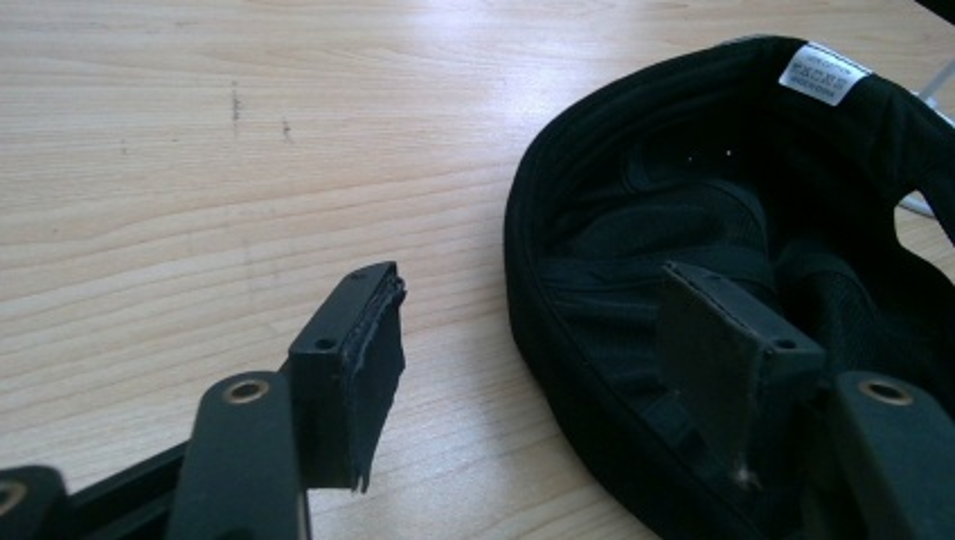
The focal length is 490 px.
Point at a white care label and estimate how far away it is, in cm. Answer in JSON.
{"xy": [820, 73], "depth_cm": 20.4}
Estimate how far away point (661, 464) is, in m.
0.102
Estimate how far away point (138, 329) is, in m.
0.156
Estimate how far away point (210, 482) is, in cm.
5.2
